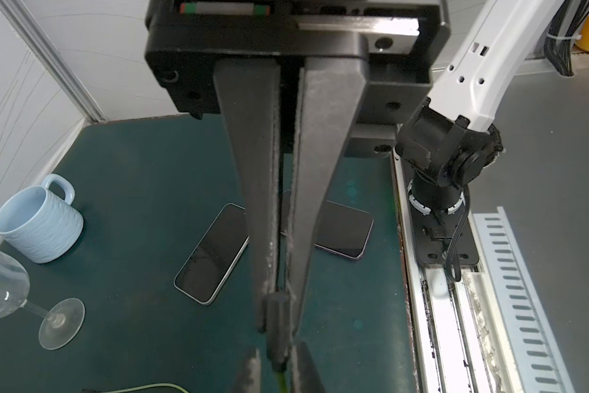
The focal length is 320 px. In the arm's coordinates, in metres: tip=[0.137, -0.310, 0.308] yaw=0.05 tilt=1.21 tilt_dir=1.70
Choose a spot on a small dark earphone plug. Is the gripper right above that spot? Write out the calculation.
Small dark earphone plug: pixel (277, 327)
Spot straight below the gripper: (275, 363)
Gap right in the image ≈ 0.002 m
Gap up in the image ≈ 0.007 m
Image right, in the arm's axes = (cos(yaw), sin(yaw)) = (cos(0.05), sin(0.05)) = (0.999, 0.050)
Image up, in the arm's axes = (-sin(yaw), cos(yaw)) = (-0.050, 0.999)
Move = gap right × image right + gap up × image up = 0.002 × (0.999, 0.050) + 0.007 × (-0.050, 0.999) = (0.002, 0.007) m
New position = tip + move = (0.137, -0.310) + (0.002, 0.007) = (0.139, -0.303) m
Distance to move = √(0.002² + 0.007²) = 0.007 m
Lined up (within 0.02 m)? 0.007 < 0.02, so yes
